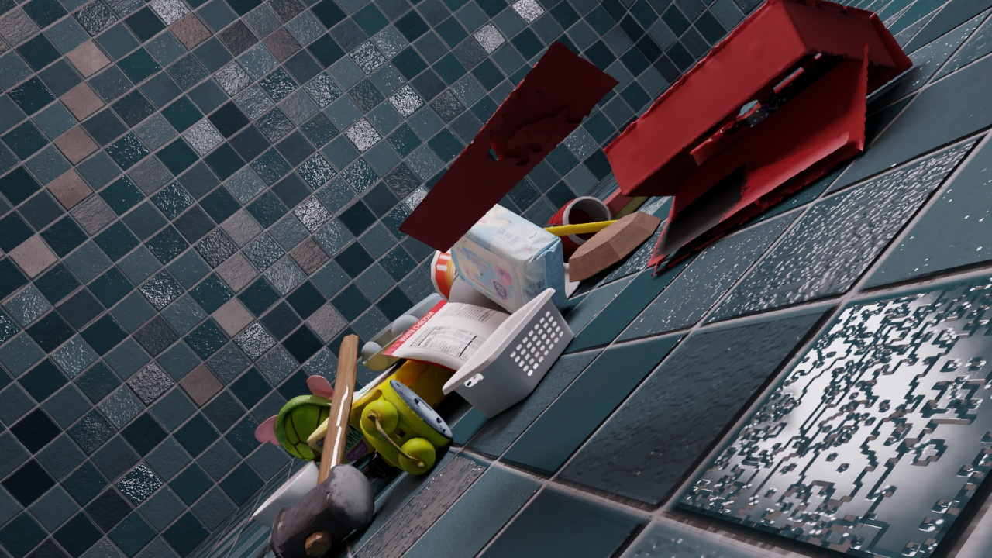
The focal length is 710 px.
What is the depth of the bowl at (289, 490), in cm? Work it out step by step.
Opposite edges: (257, 522), (318, 466)
Physical size ≈ 12.2 cm
Apparent size = √((318 - 257)² + (522 - 466)²) = 83 px
Depth = focal length × physical size / apparent size = 710 × 12.2 / 83 = 104.4 cm
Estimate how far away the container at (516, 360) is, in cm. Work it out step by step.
Opposite edges: (555, 290), (459, 394)
Physical size ≈ 13.0 cm
Apparent size = √((555 - 459)² + (394 - 290)²) = 142 px
Depth = focal length × physical size / apparent size = 710 × 13.0 / 142 = 65.0 cm
